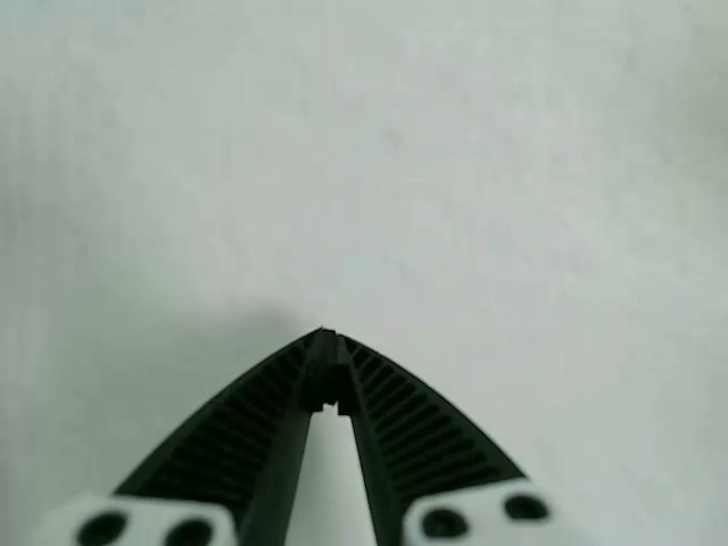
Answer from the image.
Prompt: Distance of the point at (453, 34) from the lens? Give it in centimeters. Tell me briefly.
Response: 16.6 centimetres from the camera.

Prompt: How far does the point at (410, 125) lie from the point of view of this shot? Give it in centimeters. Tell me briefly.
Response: Depth: 16.2 centimetres.

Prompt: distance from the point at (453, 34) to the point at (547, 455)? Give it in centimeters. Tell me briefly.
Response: That's roughly 13.7 centimetres.

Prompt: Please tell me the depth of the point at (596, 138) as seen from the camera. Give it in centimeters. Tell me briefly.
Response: Maybe 17.0 centimetres.

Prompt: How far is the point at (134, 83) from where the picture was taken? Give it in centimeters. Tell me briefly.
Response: Roughly 16.7 centimetres.

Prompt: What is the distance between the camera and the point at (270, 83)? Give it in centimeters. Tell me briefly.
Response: Looks like 16.8 centimetres.

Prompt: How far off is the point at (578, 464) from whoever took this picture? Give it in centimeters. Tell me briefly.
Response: Somewhere near 16.5 centimetres.

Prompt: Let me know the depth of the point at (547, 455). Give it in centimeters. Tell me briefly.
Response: It's 16.5 centimetres away.

